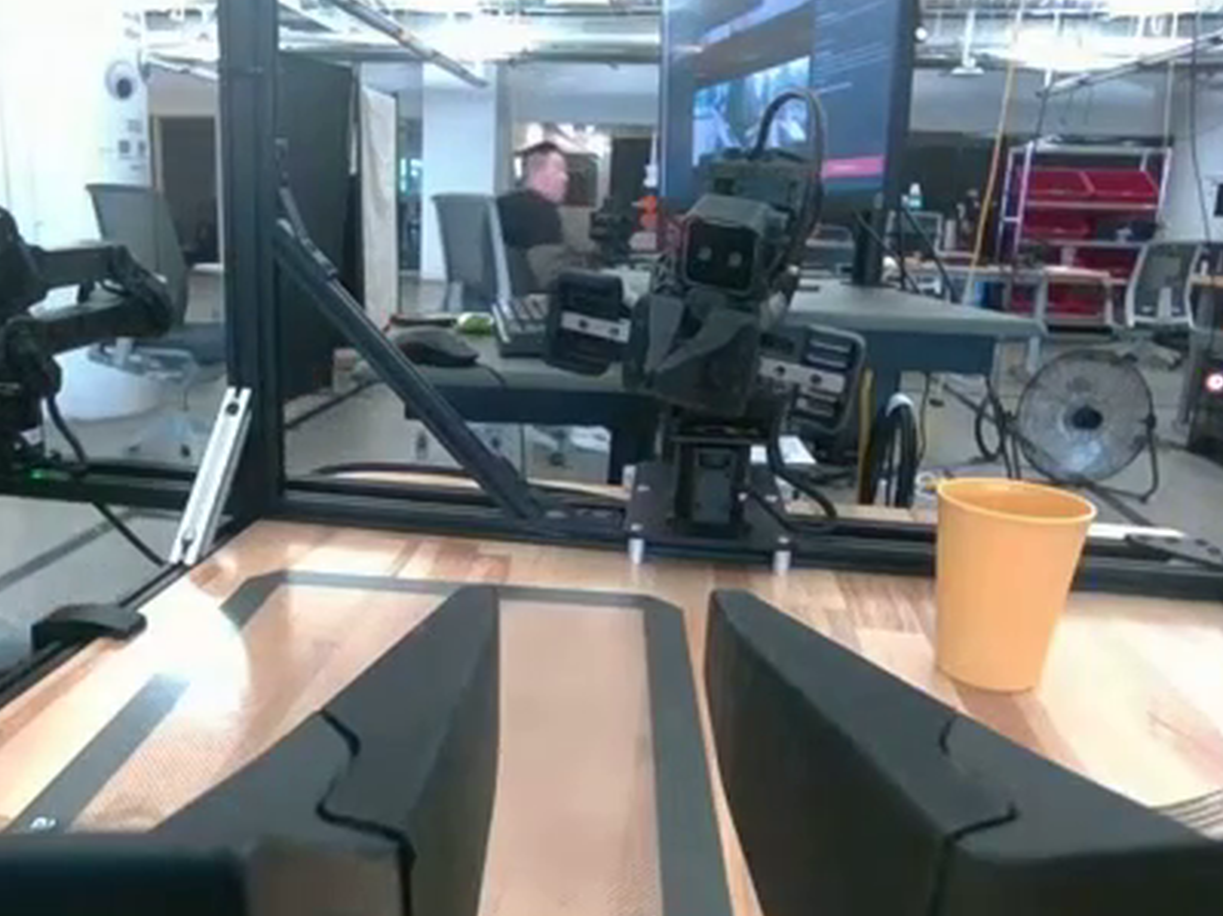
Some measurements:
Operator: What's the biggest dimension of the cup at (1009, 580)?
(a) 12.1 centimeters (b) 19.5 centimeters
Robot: (a)
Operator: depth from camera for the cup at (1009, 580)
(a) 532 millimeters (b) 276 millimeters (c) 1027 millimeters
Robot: (a)
